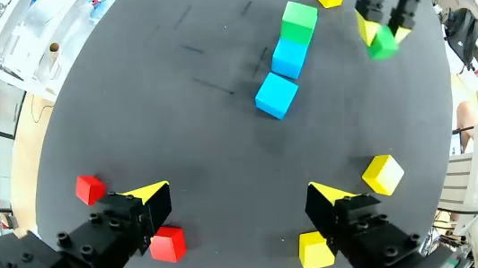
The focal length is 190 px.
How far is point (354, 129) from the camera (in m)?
0.18
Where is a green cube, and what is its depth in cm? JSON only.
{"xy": [299, 17], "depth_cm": 14.9}
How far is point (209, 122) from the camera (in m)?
0.20
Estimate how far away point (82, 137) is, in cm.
21.5
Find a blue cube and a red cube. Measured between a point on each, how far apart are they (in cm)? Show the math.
Blue cube: at (276, 94), depth ≈ 16.6 cm
Red cube: at (168, 242), depth ≈ 14.3 cm
Offset in the image plane ≈ 17.3 cm
Depth offset = 16.6 - 14.3 = 2.3 cm
Straight-line distance = √(offset in the image plane² + depth offset²) = √(17.3² + 2.3²) = 17.5 cm
